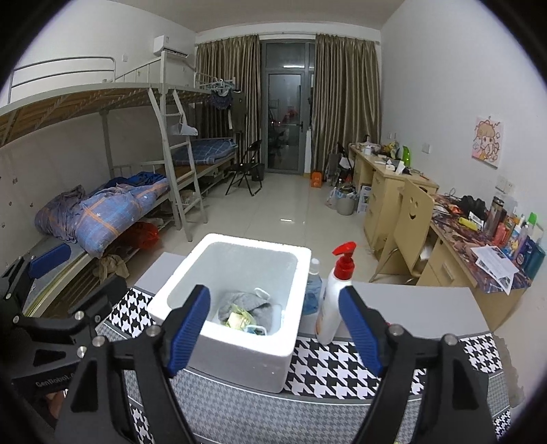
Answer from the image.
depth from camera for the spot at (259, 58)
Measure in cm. approximately 270 centimetres
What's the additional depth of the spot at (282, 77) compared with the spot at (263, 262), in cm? approximately 265 centimetres
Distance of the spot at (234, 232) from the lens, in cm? approximately 208 centimetres
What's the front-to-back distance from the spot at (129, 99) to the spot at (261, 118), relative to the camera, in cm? approximately 193 centimetres
